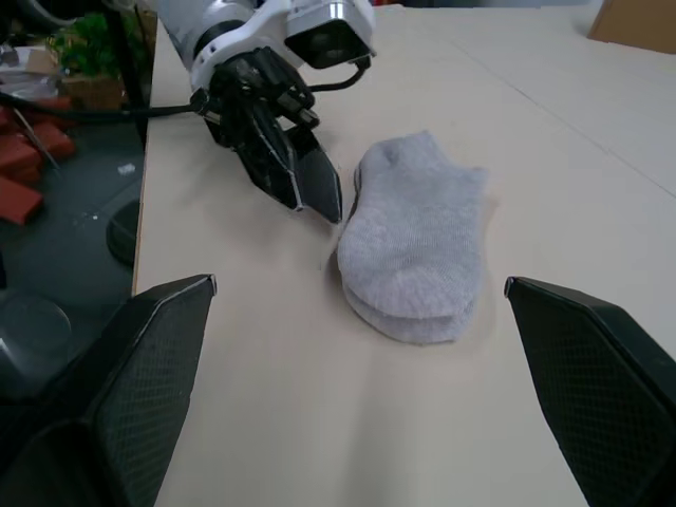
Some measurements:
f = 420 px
| less depth (the surface at (480, 294) vs the surface at (533, 96)) | The surface at (480, 294). |
| farther object (the surface at (142, 457) | the surface at (171, 174)) | The surface at (171, 174). |
| farther one between the surface at (395, 480) and the surface at (184, 287) | The surface at (395, 480). |
| the surface at (406, 491) camera range | 15 centimetres. |
| the surface at (480, 294) / the surface at (395, 480) distance | 10 centimetres. |
| est. distance the surface at (171, 174) to the surface at (406, 491) | 25 centimetres. |
| the surface at (184, 287) → the surface at (533, 96) length | 45 centimetres. |
